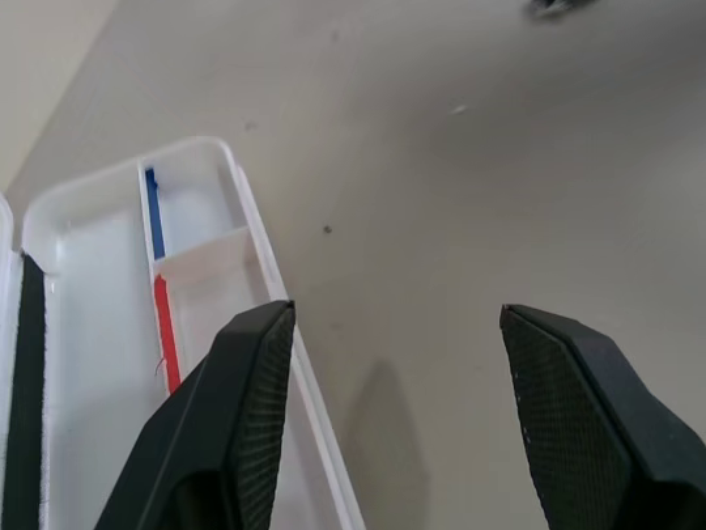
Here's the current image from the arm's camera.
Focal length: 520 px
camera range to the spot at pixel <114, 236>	214mm
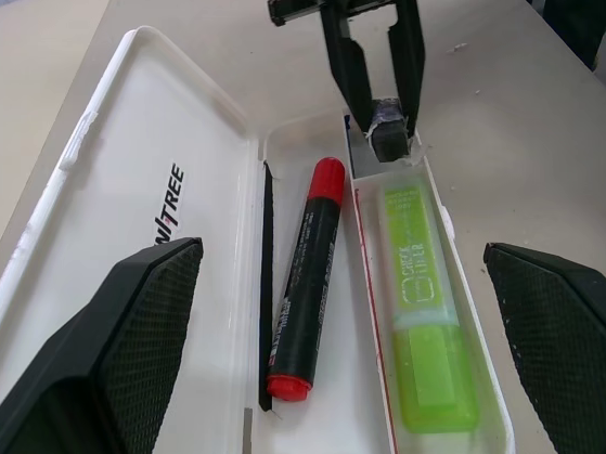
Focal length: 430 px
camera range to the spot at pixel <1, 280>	122mm
